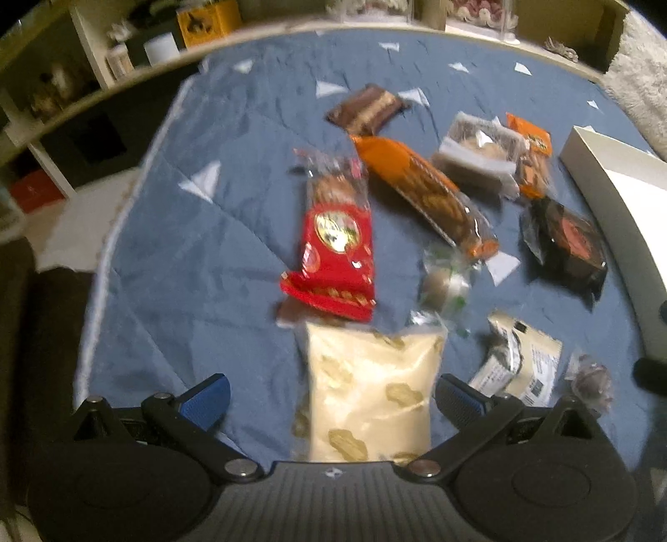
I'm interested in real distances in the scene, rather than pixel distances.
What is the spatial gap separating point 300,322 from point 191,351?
0.068 metres

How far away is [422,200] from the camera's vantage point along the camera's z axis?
7.88 inches

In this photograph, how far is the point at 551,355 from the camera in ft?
0.541

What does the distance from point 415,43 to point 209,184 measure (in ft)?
1.371

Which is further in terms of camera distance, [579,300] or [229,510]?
[579,300]

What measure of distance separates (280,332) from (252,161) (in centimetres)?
15.4

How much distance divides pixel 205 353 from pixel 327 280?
0.083m

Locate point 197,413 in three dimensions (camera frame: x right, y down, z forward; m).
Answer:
(-0.050, 0.040, 0.103)

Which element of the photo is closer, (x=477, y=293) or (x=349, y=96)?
(x=477, y=293)

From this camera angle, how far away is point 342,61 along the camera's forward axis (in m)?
0.321

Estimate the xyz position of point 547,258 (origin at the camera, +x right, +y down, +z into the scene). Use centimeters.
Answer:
(15.6, -3.3, 18.6)

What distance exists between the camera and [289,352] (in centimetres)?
17.6

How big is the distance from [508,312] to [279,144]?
23.3 cm

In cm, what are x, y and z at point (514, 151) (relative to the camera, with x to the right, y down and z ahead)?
(16.0, -13.5, 21.6)

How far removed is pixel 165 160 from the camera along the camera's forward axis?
0.256 metres

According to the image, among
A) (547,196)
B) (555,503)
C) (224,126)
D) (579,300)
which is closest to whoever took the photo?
(555,503)

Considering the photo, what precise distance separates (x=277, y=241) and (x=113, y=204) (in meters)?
0.667

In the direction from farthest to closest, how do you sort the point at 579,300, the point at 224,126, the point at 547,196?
1. the point at 224,126
2. the point at 547,196
3. the point at 579,300

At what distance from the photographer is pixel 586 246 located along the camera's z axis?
0.610ft

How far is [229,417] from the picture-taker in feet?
0.512

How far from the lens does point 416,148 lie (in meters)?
0.256

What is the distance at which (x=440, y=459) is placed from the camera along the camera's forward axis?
64 mm

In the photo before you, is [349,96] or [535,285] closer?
[535,285]
